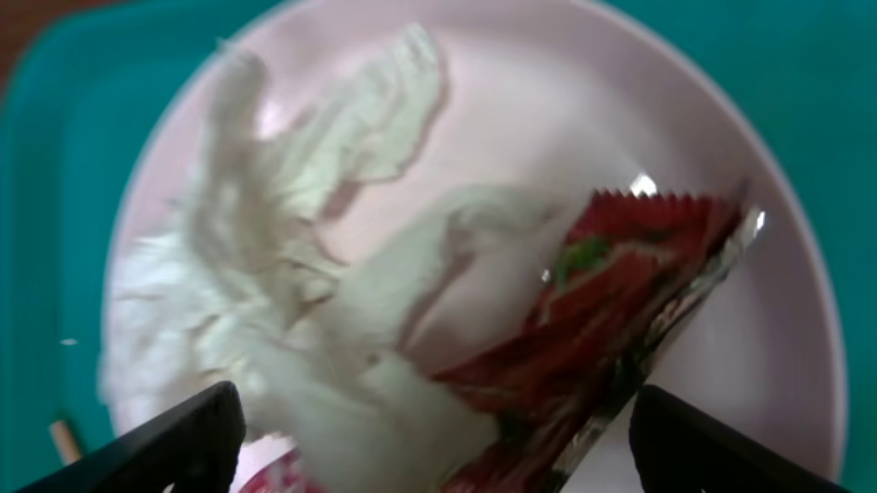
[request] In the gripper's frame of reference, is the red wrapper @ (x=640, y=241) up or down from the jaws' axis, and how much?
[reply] 31 mm up
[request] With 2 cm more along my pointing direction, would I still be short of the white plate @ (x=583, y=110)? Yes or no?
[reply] Yes
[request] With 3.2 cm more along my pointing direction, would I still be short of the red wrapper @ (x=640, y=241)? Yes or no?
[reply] No
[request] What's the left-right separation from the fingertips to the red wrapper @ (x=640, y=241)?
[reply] 46 mm right
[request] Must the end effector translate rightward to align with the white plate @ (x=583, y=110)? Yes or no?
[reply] Yes
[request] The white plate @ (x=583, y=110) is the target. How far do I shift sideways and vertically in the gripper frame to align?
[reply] 37 mm right / 56 mm up
